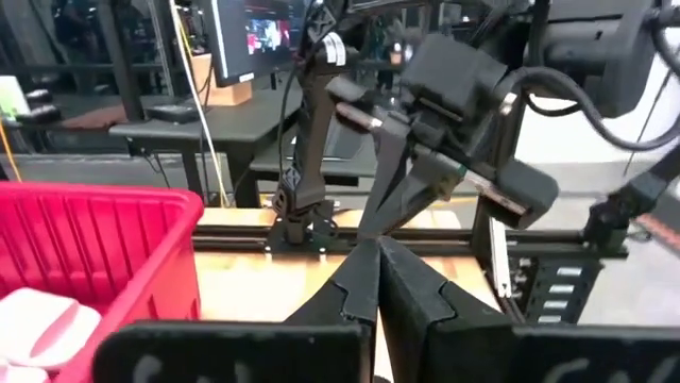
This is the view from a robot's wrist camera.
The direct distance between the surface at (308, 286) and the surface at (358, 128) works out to 39 cm.
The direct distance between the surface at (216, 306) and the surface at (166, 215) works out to 18 cm.
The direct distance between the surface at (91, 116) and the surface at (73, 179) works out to 160 cm.
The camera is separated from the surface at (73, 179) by 310 cm.
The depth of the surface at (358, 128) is 31 cm.
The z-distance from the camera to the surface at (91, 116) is 192 cm.
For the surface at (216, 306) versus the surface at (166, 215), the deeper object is the surface at (216, 306).
